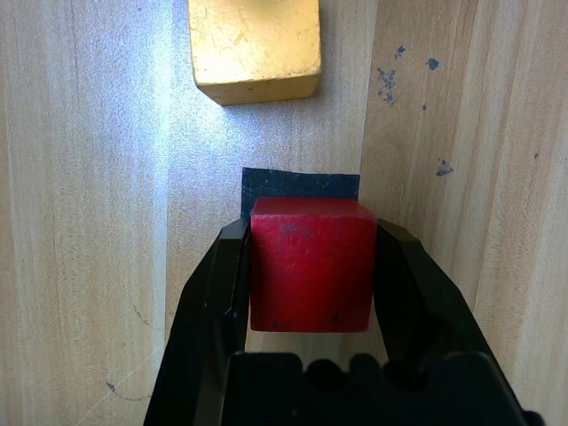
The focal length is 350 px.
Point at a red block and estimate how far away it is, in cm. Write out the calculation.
Location: (312, 243)
Edge pixels: (252, 264), (373, 265)
Size in the image = sqrt((373 - 252)**2 + (265 - 264)**2) = 121 px
Real size ~ 3.9 cm
Depth = focal length * real size / size in the image = 350 * 3.9 / 121 = 11.3 cm
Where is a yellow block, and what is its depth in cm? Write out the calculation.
Location: (255, 48)
Edge pixels: (192, 52), (319, 52)
Size in the image = 319 - 192 = 127 px
Real size ~ 3.8 cm
Depth = focal length * real size / size in the image = 350 * 3.8 / 127 = 10.5 cm
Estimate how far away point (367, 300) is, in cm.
11.5
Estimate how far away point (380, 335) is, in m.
0.16
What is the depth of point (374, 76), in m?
0.14
